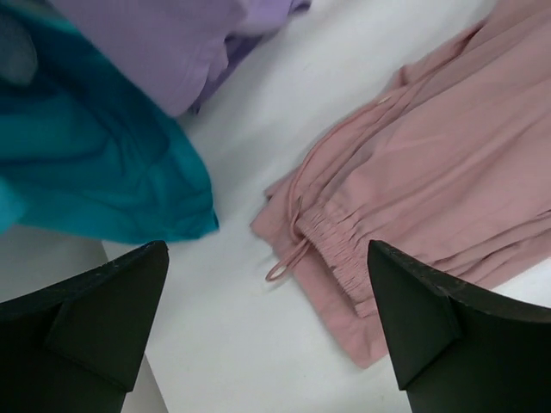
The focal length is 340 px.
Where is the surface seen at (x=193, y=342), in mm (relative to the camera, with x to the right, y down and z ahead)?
(-111, 172, 441)

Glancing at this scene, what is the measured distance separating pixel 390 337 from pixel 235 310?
12.98 inches

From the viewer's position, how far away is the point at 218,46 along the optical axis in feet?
0.850

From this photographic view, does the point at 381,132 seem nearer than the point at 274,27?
Yes

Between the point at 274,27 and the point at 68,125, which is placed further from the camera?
the point at 274,27

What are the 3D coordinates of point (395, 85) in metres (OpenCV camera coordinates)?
(0.137, -0.146, 0.389)

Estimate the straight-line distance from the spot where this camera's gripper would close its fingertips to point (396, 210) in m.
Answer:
0.222

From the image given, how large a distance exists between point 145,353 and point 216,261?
0.165 meters

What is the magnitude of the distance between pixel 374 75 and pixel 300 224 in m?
0.205

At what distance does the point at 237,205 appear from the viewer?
44.5 centimetres

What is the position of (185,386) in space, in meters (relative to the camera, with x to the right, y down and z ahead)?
(-0.121, 0.229, 0.436)

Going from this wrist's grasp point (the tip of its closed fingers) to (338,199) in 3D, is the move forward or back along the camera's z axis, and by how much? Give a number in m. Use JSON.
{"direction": "forward", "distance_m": 0.203}

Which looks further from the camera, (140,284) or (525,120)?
(525,120)

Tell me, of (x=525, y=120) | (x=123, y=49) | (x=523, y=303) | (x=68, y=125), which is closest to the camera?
(x=523, y=303)

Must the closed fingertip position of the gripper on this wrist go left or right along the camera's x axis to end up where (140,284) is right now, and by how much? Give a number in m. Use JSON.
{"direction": "left", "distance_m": 0.045}

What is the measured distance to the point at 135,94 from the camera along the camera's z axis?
0.487 m

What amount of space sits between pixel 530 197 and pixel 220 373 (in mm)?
393

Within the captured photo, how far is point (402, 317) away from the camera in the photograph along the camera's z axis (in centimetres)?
11.0

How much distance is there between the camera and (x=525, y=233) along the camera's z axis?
31.4cm

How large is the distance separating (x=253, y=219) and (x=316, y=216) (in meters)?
0.104

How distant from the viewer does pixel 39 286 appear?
1.358ft

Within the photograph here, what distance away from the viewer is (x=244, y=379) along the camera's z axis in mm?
412

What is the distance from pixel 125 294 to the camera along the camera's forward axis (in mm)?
111

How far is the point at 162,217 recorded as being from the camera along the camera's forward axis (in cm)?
45.6

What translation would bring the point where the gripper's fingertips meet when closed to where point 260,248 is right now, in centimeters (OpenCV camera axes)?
(-1.6, 3.0, 27.7)

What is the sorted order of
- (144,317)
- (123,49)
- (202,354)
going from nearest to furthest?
(144,317) < (123,49) < (202,354)

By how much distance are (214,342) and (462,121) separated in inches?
15.01
